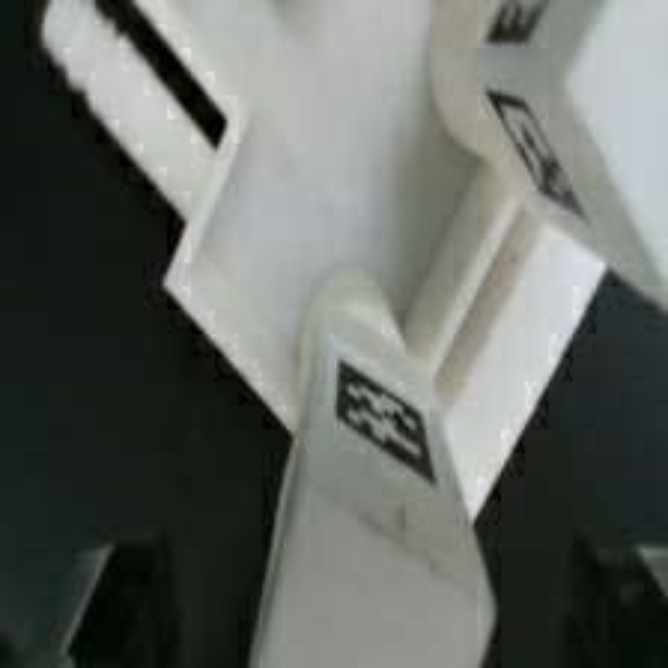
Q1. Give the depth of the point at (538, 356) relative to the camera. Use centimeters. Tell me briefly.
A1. The range from the camera to the point at (538, 356) is 13.9 cm.

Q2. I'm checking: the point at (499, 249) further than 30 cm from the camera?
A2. no

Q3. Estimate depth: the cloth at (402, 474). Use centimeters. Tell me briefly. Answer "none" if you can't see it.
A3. none

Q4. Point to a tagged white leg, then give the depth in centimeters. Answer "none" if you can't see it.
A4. (383, 448), 8.5 cm

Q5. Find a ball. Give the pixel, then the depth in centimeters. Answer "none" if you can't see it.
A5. none

